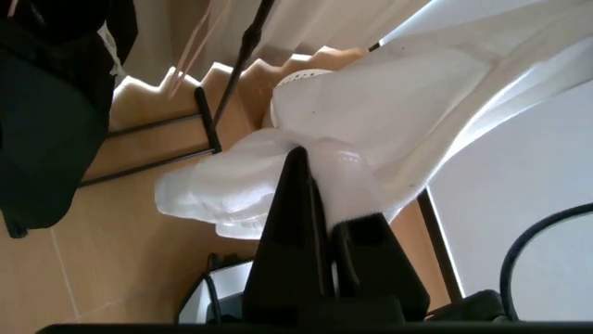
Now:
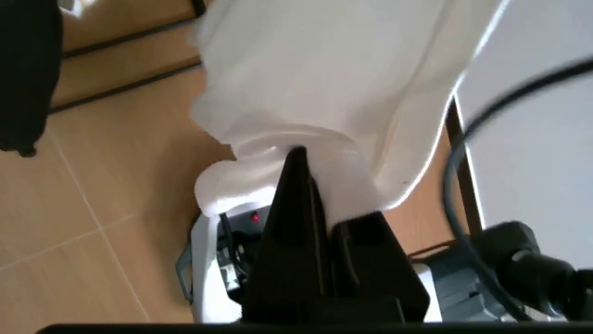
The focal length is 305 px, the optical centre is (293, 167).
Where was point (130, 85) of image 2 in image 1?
[132, 170]
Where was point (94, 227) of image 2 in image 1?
[71, 315]
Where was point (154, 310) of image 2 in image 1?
out of view
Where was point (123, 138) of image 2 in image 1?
[118, 220]
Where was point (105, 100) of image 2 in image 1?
[106, 183]
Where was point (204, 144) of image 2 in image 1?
[196, 226]
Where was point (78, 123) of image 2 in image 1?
[76, 205]
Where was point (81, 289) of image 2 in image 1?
out of view
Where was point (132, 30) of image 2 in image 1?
[141, 122]
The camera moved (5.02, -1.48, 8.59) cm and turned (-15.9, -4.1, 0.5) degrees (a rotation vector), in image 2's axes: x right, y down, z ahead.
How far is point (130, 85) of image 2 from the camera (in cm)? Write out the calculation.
In image 1: (132, 170)
Lens distortion: small
Without the rotation = (132, 170) rotated by (15.9, 4.1, -0.5) degrees = (154, 86)
Parallax in x = 154 - 130 = 24 px
Pixels from centre = 154 - 293 = -139 px
Depth = (focal length × move right - pixels from centre × move ahead) / parallax = (305 × 5.02 - (-139) × 8.59) / 24 = (1531.1 - (-1194.01)) / 24 = 2725.11 / 24 = 113.5 cm
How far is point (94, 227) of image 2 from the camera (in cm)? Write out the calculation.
In image 1: (71, 315)
Lens distortion: small
Without the rotation = (71, 315) rotated by (15.9, 4.1, -0.5) degrees = (120, 218)
Parallax in x = 120 - 94 = 26 px
Pixels from centre = 120 - 293 = -173 px
Depth = (focal length × move right - pixels from centre × move ahead) / parallax = (305 × 5.02 - (-173) × 8.59) / 26 = (1531.1 - (-1486.07)) / 26 = 3017.17 / 26 = 116.0 cm
